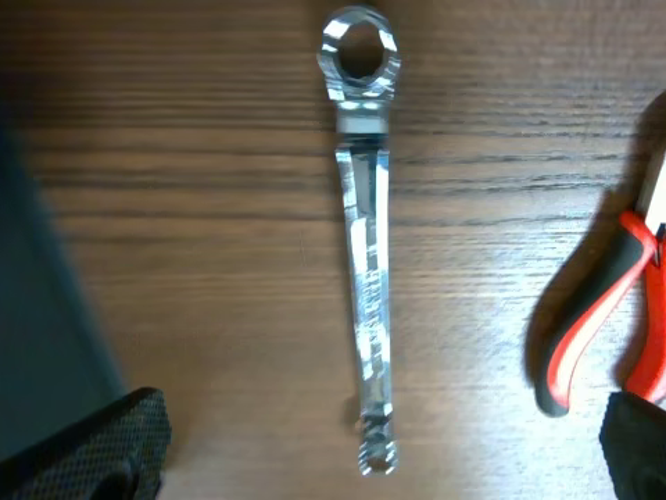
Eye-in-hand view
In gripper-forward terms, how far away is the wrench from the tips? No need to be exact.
About 48 mm
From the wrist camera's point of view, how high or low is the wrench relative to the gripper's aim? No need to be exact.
Up 59 mm
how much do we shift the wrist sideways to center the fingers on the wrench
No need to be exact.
Left 6 mm
